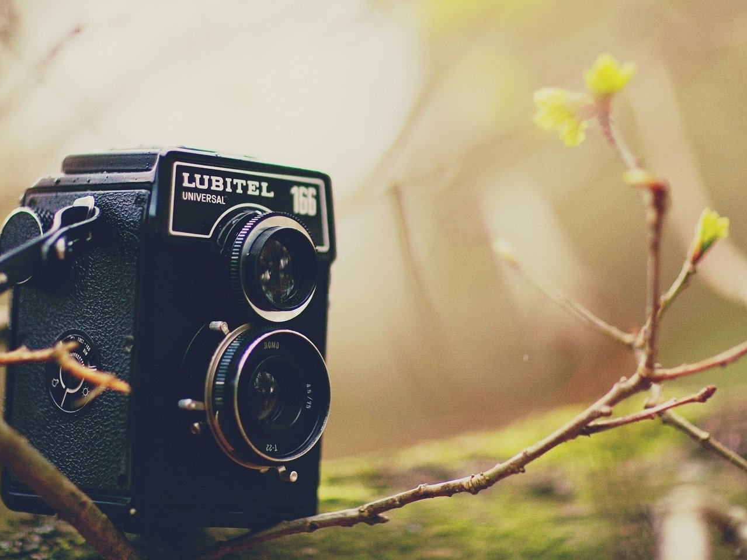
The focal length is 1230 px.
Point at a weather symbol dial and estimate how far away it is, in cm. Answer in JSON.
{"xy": [68, 382], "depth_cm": 40.1}
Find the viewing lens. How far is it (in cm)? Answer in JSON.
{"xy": [271, 263], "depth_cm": 40.5}
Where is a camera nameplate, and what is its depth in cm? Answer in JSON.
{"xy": [242, 194], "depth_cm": 42.1}
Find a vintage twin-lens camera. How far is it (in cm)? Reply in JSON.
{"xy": [179, 337], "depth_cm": 39.5}
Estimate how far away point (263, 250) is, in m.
0.398
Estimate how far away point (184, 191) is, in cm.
40.0
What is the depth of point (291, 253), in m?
0.413
